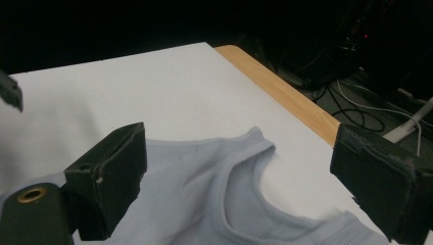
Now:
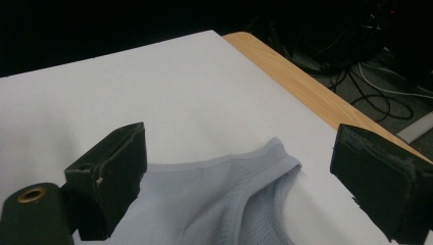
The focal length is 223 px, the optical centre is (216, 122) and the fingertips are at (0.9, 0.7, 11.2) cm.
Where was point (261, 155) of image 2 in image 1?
[244, 138]
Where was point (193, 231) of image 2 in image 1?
[190, 186]
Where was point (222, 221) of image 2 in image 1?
[211, 183]
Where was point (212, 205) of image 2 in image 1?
[205, 171]
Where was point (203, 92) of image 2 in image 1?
[198, 91]
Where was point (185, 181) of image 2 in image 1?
[184, 152]
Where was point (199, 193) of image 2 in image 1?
[195, 161]
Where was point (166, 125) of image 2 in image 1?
[167, 115]
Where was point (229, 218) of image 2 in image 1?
[217, 182]
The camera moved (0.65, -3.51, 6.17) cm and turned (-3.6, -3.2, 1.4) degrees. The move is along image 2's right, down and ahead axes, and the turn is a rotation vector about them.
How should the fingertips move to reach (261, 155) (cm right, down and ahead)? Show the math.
Same point in image 1: (244, 138)
Lens distortion: small
With the camera's turn undone = (244, 138) rotated by (3.6, 3.2, -1.4) degrees = (257, 123)
Parallax in y = 123 - 155 = -32 px
Pixels from centre = 123 - 122 = 1 px
Depth = (focal length * move down - pixels from centre * move ahead) / parallax = (223 * (-3.51) - 1 * 6.17) / (-32) = (-782.73 - 6.17) / (-32) = -788.9 / (-32) = 24.7 cm
Right of the camera = (x - centre x) * depth / focal length = (261 - 216) * 24.7 / 223 = 5.0 cm
Down from the camera = (y - centre y) * depth / focal length = (155 - 122) * 24.7 / 223 = 3.7 cm
From the fingertips = (right, down, depth) - fingertips = (5.0, 3.7, 24.7) - (0.9, 0.7, 11.2) = (4.1, 3.0, 13.5) cm
If I closed now, would that point be between the fingertips? no
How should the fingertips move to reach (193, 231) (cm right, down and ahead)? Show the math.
Same point in image 1: (190, 186)
Lens distortion: small
With the camera's turn undone = (190, 186) rotated by (3.6, 3.2, -1.4) degrees = (204, 171)
Parallax in y = 171 - 231 = -60 px
Pixels from centre = 171 - 122 = 49 px
Depth = (focal length * move down - pixels from centre * move ahead) / parallax = (223 * (-3.51) - 49 * 6.17) / (-60) = (-782.73 - 302.33) / (-60) = -1085.06 / (-60) = 18.1 cm
Right of the camera = (x - centre x) * depth / focal length = (193 - 216) * 18.1 / 223 = -1.9 cm
Down from the camera = (y - centre y) * depth / focal length = (231 - 122) * 18.1 / 223 = 8.8 cm
From the fingertips = (right, down, depth) - fingertips = (-1.9, 8.8, 18.1) - (0.9, 0.7, 11.2) = (-2.8, 8.1, 6.9) cm
If I closed now, would that point be between the fingertips? no
